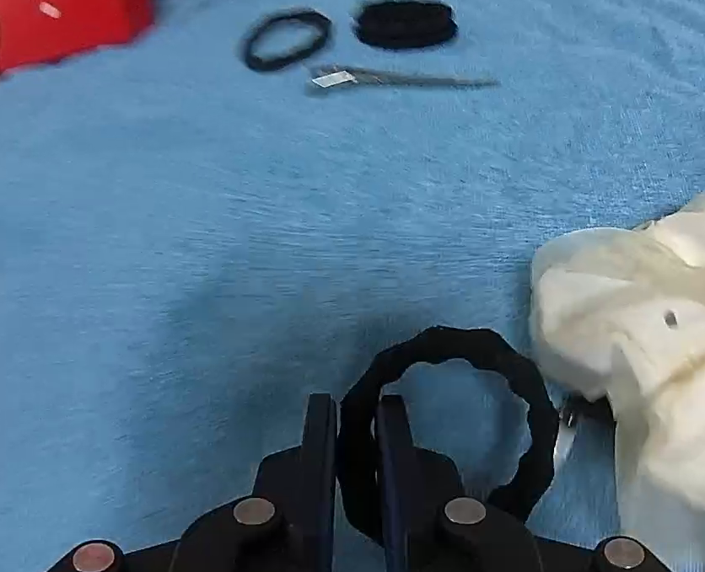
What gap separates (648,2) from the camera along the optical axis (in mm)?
226

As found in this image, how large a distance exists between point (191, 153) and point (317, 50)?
0.273 feet

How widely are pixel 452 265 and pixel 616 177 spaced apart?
0.071 meters

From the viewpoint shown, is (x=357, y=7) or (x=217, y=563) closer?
(x=217, y=563)

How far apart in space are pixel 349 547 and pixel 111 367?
0.339 feet

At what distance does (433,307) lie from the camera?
0.159 meters

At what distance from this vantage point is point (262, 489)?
9.0 centimetres

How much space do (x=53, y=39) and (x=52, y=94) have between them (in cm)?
6.4

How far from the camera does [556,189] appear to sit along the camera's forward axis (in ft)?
0.563

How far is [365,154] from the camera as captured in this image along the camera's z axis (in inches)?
7.81

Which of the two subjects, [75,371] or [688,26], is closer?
[75,371]

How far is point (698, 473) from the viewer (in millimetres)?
95

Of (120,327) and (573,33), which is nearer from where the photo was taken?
(120,327)

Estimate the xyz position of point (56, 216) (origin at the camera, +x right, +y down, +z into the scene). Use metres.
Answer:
(-0.144, -0.033, 0.222)

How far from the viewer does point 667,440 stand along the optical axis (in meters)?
0.097

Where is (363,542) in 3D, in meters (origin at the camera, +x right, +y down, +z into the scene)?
(0.003, 0.070, 0.130)

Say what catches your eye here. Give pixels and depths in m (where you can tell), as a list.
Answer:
- blue cloth (189, 216): 0.199 m
- thin black hair tie (285, 40)
- black coil (405, 24): 0.232 m
- metal hair clip (398, 78): 0.218 m

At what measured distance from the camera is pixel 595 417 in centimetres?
13.1
